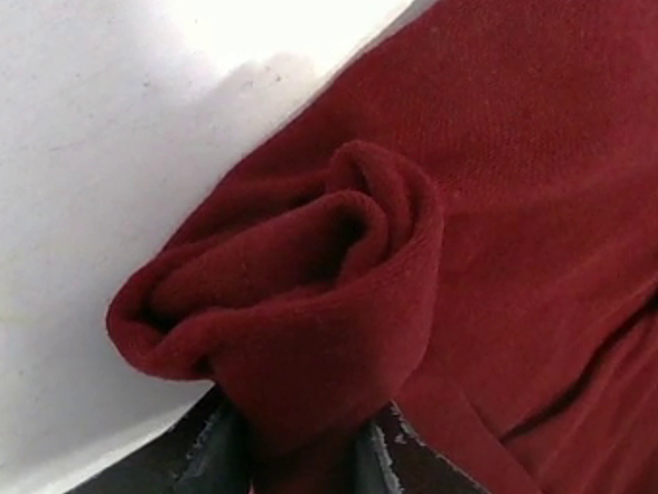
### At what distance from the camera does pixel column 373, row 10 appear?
0.14 metres

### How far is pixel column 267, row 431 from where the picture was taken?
0.13 metres

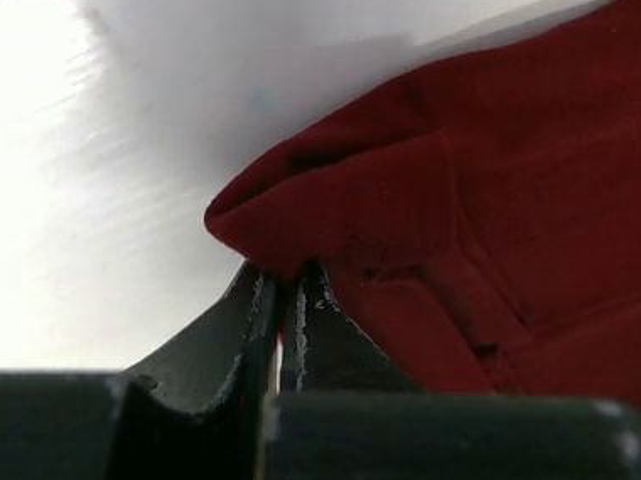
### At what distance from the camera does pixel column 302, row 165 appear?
0.15 metres

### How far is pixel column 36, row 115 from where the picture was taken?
0.13 metres

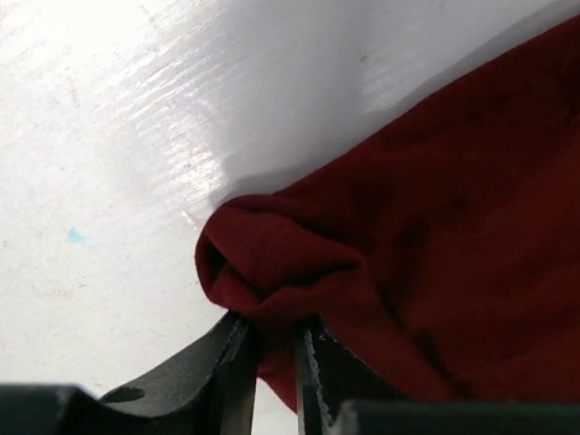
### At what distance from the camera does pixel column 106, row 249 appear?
0.16 metres

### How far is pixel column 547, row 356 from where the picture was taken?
0.19 metres

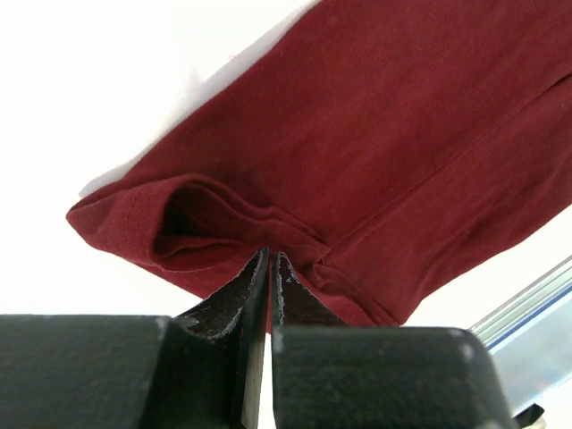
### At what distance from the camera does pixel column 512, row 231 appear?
0.25 metres

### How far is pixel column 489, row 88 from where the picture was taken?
0.17 metres

